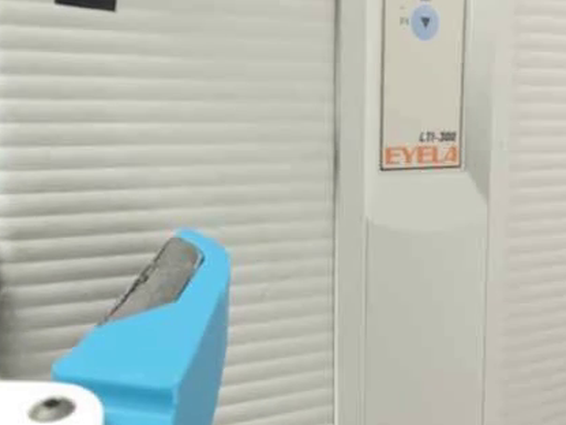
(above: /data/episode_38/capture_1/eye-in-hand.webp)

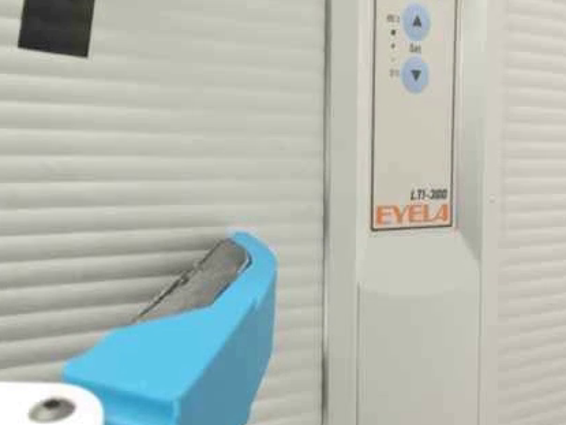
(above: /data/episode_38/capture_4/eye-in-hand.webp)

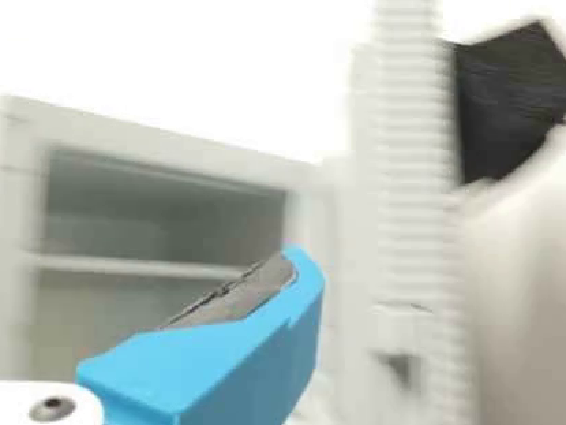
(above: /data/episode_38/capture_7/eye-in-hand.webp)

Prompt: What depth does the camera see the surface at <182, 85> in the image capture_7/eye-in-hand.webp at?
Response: 0.512 m

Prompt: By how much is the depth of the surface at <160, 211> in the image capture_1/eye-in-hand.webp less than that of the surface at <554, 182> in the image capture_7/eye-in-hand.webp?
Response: 0.274 m

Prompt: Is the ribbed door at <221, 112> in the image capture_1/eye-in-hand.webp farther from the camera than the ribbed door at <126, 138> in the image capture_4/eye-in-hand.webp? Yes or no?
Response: yes

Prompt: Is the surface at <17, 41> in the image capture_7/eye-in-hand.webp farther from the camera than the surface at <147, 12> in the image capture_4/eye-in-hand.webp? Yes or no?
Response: yes

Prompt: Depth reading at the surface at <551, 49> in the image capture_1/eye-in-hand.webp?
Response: 0.340 m

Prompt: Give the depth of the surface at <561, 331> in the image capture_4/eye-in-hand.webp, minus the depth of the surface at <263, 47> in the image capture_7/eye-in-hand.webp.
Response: -0.210 m

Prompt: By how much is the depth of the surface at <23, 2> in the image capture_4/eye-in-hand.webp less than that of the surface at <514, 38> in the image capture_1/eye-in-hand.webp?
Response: 0.132 m

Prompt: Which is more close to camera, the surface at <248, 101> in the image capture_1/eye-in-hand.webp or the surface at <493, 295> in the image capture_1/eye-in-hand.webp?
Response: the surface at <248, 101> in the image capture_1/eye-in-hand.webp

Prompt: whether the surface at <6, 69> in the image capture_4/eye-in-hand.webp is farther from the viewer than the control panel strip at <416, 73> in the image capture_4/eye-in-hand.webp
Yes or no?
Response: no

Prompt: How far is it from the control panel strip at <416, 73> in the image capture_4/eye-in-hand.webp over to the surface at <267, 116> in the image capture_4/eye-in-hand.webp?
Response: 0.082 m

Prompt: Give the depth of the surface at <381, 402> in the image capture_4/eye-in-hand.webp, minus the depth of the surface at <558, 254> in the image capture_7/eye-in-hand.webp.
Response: -0.227 m

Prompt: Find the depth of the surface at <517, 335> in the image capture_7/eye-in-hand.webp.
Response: 0.515 m

